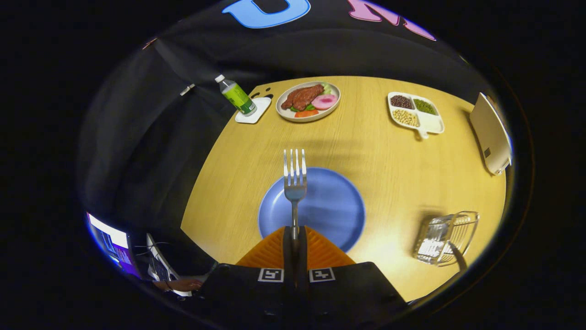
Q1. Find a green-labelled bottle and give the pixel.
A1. x=236, y=95

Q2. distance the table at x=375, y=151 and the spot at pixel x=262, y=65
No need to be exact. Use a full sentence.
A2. The spot at pixel x=262, y=65 lies at a distance from the table at x=375, y=151 of about 606 millimeters.

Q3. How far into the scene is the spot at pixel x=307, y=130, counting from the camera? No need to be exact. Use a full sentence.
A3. The spot at pixel x=307, y=130 appears at a camera distance of 374 millimeters.

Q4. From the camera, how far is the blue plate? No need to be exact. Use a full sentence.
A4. From the viewpoint of this photo, the blue plate is 263 millimeters away.

